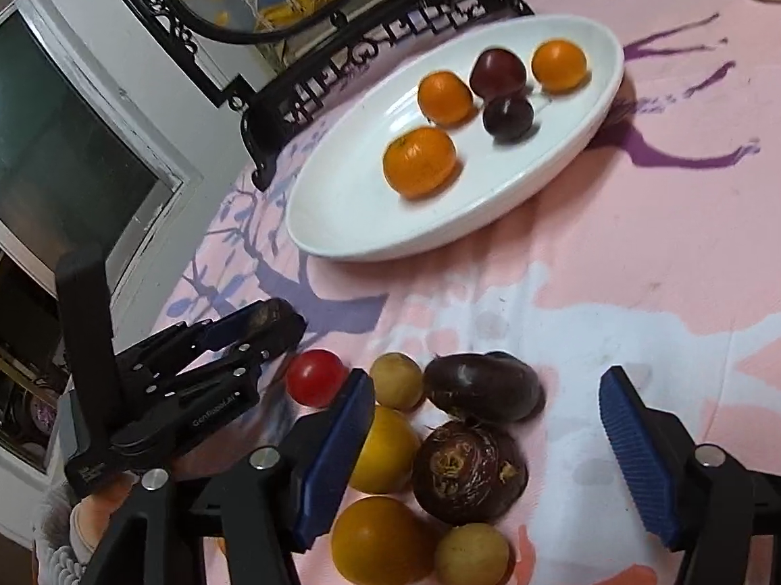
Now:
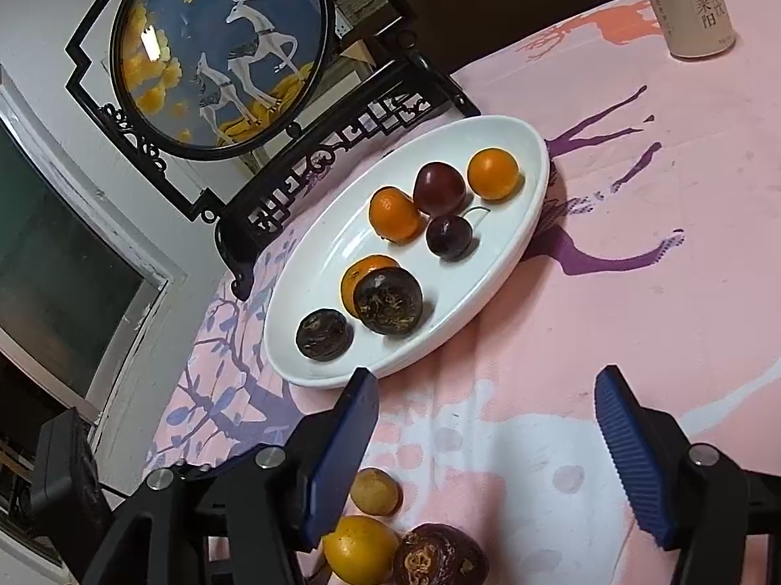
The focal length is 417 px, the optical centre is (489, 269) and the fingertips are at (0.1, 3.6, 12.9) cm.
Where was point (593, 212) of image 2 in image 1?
[664, 113]
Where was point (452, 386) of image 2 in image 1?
[502, 267]
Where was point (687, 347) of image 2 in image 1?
[764, 250]
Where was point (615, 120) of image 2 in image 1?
[687, 37]
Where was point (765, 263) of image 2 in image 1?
out of view
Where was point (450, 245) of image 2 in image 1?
[508, 126]
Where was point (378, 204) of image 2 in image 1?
[429, 85]
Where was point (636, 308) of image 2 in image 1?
[710, 206]
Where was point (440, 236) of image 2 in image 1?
[500, 114]
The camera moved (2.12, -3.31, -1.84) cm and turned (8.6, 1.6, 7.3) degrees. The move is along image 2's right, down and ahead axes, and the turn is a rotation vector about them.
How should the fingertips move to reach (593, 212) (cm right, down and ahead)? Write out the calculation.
In image 1: (664, 113)
Lens distortion: too large to triangulate
Depth by eye ≈ 23.8 cm
Right of the camera ≈ 6.1 cm
Down from the camera ≈ -3.3 cm
From the fingertips = (right, down, depth) - fingertips = (6.1, -3.3, 23.8) - (0.1, 3.6, 12.9) = (6.0, -6.9, 10.9) cm
Between the fingers? no
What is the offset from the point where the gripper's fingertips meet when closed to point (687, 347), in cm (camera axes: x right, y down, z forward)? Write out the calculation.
In image 1: (764, 250)
Lens distortion: too large to triangulate
Depth by eye ≈ 15.9 cm
Right of the camera ≈ 8.3 cm
Down from the camera ≈ 3.3 cm
From the fingertips = (right, down, depth) - fingertips = (8.3, 3.3, 15.9) - (0.1, 3.6, 12.9) = (8.2, -0.3, 3.0) cm
Between the fingers? no
